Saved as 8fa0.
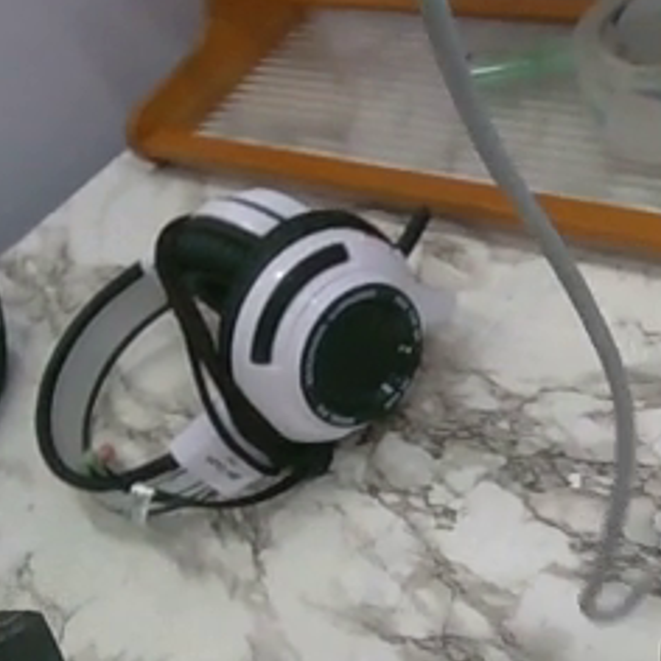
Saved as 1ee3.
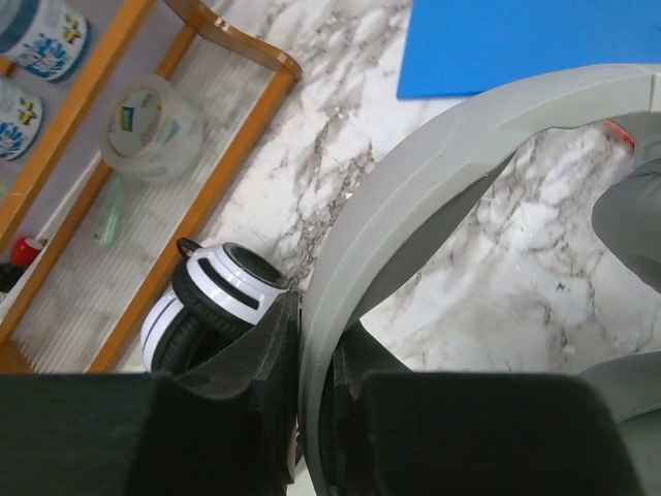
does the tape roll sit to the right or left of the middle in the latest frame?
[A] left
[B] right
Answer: A
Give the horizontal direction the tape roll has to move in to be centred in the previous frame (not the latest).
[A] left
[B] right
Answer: A
